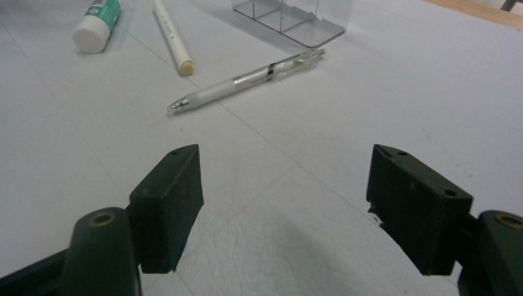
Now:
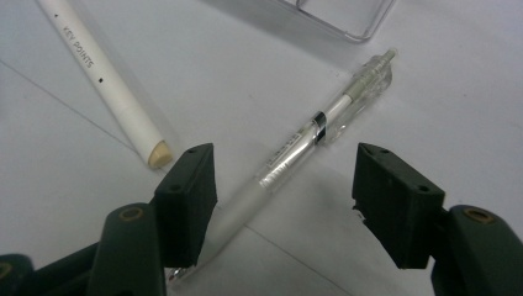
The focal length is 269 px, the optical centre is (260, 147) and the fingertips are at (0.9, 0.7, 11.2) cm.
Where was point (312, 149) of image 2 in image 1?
[264, 79]
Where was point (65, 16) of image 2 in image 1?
[162, 11]
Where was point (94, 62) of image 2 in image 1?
[171, 31]
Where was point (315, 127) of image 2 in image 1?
[267, 67]
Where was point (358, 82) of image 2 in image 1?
[299, 56]
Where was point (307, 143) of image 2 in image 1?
[261, 73]
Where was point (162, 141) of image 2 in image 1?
[189, 60]
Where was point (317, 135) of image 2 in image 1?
[268, 71]
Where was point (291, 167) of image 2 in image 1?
[251, 82]
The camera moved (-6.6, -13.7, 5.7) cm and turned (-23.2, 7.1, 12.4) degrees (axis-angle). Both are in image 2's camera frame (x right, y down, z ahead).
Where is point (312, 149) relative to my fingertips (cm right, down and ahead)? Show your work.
Match in image 1: (264, 79)
Lens distortion: small
Without the rotation = (264, 79) rotated by (23.2, -7.1, -12.4) degrees = (196, -54)
Parallax in y = -54 − 149 = -203 px
Pixels from centre = -54 − 147 = -201 px
Depth = (focal length × move down − pixels from centre × move ahead) / parallax = (269 × (-13.7) − (-201) × 5.7) / (-203) = (-3685.3 − (-1145.7)) / (-203) = -2539.6 / (-203) = 12.5 cm
Right of the camera = (x − centre x) × depth / focal length = (312 − 260) × 12.5 / 269 = 2.4 cm
Down from the camera = (y − centre y) × depth / focal length = (149 − 147) × 12.5 / 269 = 0.1 cm
Offset = (right, down, depth) − fingertips = (2.4, 0.1, 12.5) − (0.9, 0.7, 11.2) = (1.5, -0.6, 1.3) cm
Between the fingers? maybe
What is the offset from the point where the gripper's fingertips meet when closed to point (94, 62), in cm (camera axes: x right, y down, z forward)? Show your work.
Match in image 1: (171, 31)
Lens distortion: small
Without the rotation = (171, 31) rotated by (23.2, -7.1, -12.4) degrees = (48, -112)
Parallax in y = -112 − 62 = -174 px
Pixels from centre = -112 − 147 = -259 px
Depth = (focal length × move down − pixels from centre × move ahead) / parallax = (269 × (-13.7) − (-259) × 5.7) / (-174) = (-3685.3 − (-1476.3)) / (-174) = -2209 / (-174) = 12.7 cm
Right of the camera = (x − centre x) × depth / focal length = (94 − 260) × 12.7 / 269 = -7.8 cm
Down from the camera = (y − centre y) × depth / focal length = (62 − 147) × 12.7 / 269 = -4.0 cm
Offset = (right, down, depth) − fingertips = (-7.8, -4.0, 12.7) − (0.9, 0.7, 11.2) = (-8.7, -4.7, 1.5) cm
Between the fingers? no
